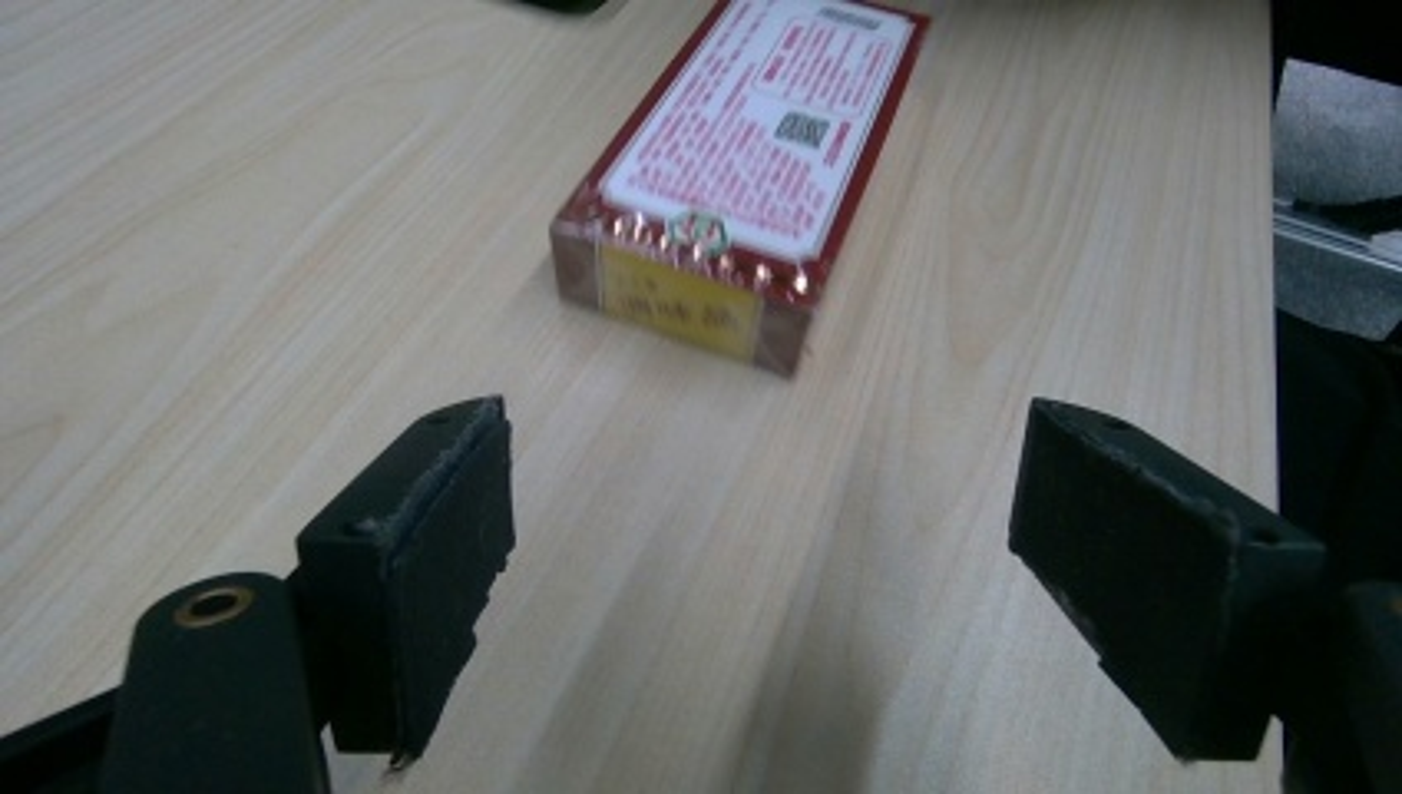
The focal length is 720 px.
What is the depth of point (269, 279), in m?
0.169
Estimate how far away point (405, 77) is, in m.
0.212
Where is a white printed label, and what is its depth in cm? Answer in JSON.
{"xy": [742, 153], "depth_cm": 16.5}
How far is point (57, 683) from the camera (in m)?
0.121
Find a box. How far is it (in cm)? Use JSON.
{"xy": [702, 220], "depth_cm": 15.3}
